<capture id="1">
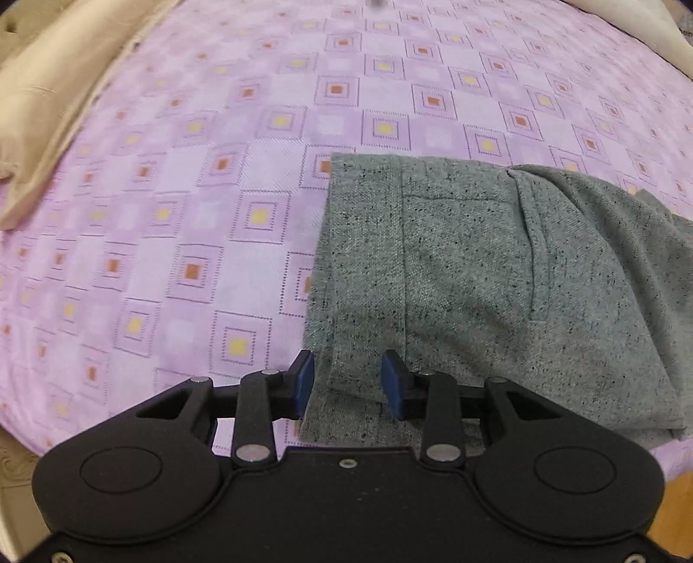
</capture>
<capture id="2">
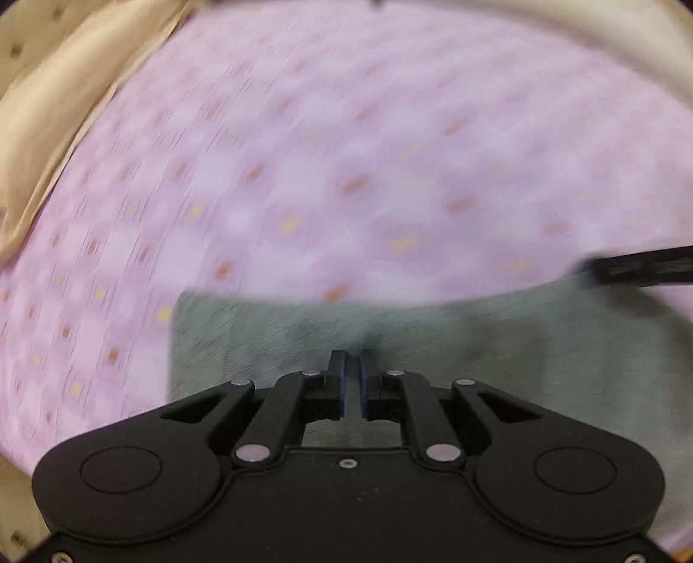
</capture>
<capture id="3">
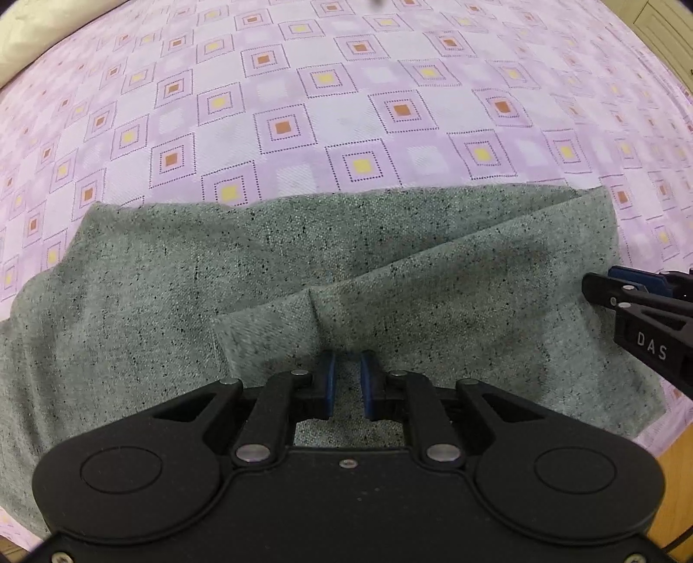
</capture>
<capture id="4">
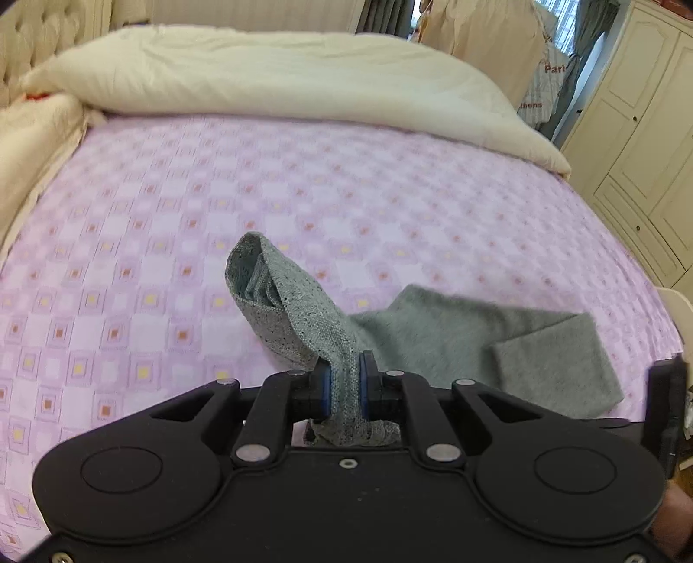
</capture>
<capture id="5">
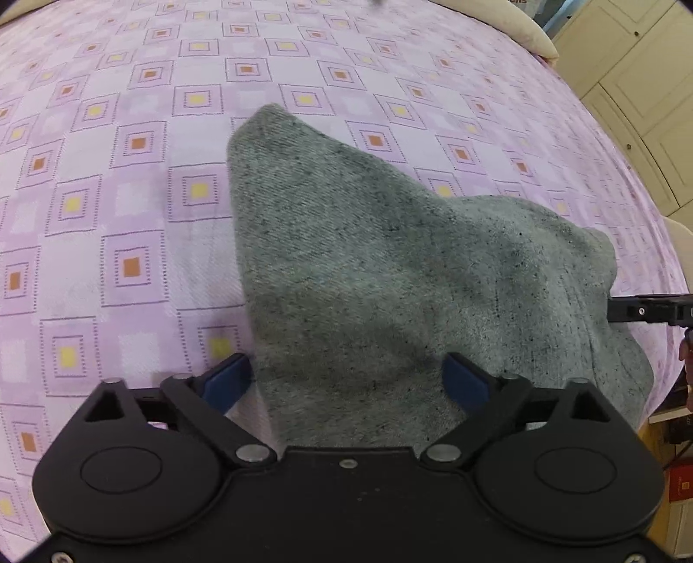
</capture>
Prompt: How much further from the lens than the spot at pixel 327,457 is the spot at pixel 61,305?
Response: 2.0 in

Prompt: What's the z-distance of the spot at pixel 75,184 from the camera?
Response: 5.2 in

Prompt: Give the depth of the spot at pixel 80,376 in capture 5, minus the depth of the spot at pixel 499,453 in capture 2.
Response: 1.9 in

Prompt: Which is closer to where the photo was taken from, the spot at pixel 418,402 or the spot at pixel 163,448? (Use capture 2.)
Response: the spot at pixel 163,448

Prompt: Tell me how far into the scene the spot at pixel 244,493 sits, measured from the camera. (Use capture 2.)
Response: 2.0 in

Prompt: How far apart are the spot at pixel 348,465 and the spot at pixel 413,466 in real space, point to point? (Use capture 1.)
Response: 0.5 in

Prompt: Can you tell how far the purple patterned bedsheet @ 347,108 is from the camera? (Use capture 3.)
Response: 7.7 in

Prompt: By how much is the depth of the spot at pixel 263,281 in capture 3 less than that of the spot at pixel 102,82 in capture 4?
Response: 11.3 in

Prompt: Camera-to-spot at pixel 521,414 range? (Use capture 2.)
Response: 3.2 in

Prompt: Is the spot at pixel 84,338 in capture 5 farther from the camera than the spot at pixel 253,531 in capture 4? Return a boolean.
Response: true

